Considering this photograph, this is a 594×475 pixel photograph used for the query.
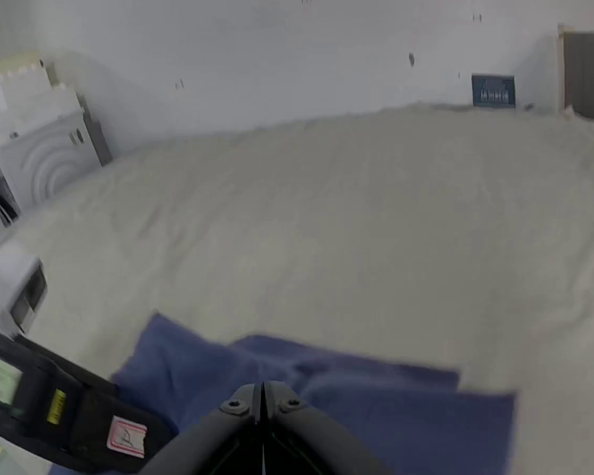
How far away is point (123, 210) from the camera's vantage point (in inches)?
22.02

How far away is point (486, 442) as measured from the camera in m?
0.131

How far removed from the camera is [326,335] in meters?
0.228

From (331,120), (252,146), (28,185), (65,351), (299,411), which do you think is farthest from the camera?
(28,185)

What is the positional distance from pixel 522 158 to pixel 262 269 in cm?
47.7

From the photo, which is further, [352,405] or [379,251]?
[379,251]

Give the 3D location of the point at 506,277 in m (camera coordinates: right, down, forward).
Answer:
(0.194, 0.034, 0.234)

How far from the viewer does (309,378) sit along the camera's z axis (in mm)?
191

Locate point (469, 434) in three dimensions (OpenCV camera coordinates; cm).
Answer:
(10.9, 11.6, 13.8)

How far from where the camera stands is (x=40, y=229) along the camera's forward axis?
628 mm

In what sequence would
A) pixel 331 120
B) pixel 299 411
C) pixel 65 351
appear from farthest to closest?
pixel 331 120
pixel 65 351
pixel 299 411

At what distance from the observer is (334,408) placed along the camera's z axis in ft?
0.555

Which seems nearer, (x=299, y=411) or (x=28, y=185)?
(x=299, y=411)

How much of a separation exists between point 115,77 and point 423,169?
154.1cm

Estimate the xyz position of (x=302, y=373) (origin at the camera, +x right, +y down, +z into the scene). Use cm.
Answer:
(0.5, 9.4, 19.6)

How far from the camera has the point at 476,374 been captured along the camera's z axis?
17.2cm

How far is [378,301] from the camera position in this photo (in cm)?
24.7

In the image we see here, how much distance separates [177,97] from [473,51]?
124.0 centimetres

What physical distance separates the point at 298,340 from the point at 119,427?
146 mm

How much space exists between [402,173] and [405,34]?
79.9 cm

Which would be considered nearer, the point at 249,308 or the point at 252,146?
the point at 249,308

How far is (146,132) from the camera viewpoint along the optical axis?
4.471ft

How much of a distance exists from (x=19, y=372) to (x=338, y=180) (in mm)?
443
